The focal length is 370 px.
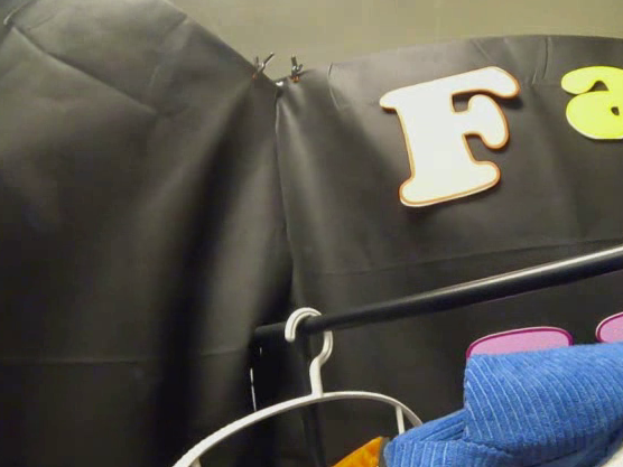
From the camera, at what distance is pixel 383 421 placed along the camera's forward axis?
1.435 feet

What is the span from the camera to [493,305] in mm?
432

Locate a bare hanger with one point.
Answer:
(275, 447)

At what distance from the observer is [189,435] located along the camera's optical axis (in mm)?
336

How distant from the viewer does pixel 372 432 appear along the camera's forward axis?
43.7 cm

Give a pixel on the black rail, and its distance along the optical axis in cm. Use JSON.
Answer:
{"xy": [577, 268], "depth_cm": 16.4}

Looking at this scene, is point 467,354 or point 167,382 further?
point 467,354

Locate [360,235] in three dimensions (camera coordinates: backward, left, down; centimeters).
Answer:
(-56.1, -7.6, 0.4)

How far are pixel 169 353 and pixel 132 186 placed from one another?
22.1 centimetres

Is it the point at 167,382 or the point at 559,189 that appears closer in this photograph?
the point at 167,382

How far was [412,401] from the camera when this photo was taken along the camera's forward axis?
1.422 feet

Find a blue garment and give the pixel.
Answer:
(566, 402)

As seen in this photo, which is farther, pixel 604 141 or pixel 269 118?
pixel 269 118

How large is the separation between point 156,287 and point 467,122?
54.8 cm

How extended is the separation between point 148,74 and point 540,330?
2.273 feet

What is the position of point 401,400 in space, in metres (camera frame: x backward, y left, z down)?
(-0.441, -0.118, 0.266)

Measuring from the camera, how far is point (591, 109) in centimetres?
45.8

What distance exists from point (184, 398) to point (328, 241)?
0.35m

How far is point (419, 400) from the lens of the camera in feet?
1.41

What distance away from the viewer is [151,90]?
1.484 feet
